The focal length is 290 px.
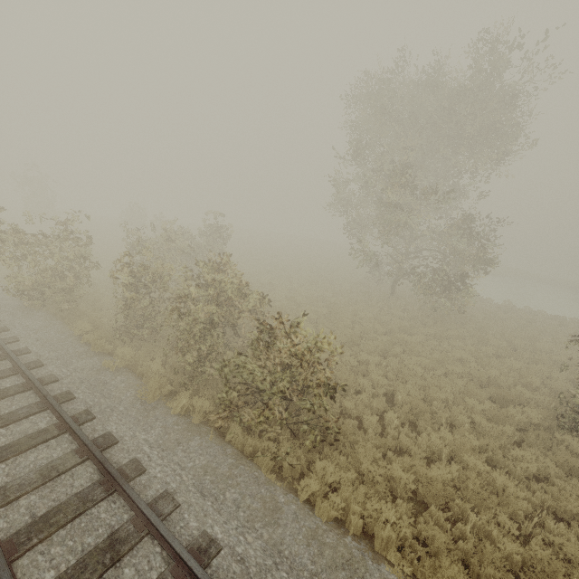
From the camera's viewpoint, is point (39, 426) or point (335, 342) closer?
point (39, 426)

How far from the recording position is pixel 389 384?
10.3 metres

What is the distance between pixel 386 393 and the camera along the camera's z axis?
33.1 feet

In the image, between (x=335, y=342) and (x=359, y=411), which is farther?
(x=335, y=342)

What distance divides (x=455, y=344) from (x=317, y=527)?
11.9m

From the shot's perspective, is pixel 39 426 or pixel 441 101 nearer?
pixel 39 426

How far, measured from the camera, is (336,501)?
5.62 m

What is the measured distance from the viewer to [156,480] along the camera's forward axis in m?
5.37

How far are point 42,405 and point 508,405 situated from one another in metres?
13.8

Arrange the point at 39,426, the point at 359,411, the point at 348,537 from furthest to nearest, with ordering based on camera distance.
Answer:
the point at 359,411, the point at 39,426, the point at 348,537

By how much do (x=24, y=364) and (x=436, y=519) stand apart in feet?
35.8

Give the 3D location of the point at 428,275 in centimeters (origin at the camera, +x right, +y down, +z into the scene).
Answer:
(802, -81, 1672)

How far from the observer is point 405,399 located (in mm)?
9336

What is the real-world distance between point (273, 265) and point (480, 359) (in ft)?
61.0

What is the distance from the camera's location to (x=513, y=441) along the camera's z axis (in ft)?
27.3

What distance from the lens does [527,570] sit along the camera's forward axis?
190 inches

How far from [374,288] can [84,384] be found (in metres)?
19.9

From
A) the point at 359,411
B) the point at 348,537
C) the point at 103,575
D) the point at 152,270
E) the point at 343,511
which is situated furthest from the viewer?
the point at 152,270

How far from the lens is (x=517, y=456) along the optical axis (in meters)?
7.50

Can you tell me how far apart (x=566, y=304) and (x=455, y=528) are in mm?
33895

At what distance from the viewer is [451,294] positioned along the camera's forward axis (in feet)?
53.1

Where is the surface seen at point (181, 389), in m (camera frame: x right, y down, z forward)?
(-3.17, 2.93, 8.48)

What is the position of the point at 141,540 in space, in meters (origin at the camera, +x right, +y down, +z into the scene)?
(-2.26, 3.83, 4.42)
